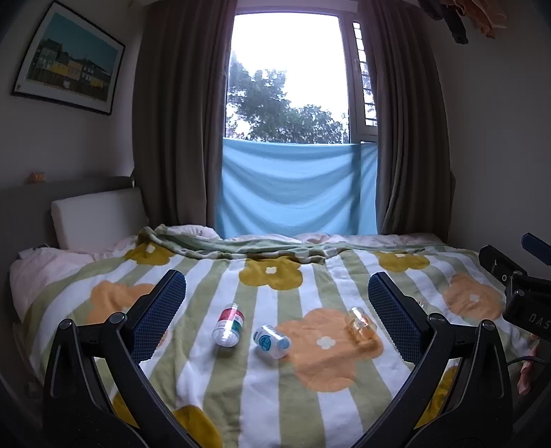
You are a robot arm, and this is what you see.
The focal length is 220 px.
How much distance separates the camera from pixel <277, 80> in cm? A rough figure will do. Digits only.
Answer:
122
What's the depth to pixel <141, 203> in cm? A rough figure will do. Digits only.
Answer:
110
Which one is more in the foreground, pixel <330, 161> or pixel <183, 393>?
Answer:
pixel <183, 393>
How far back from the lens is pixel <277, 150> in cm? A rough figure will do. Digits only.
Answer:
130
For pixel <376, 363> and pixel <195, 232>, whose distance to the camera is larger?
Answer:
pixel <195, 232>
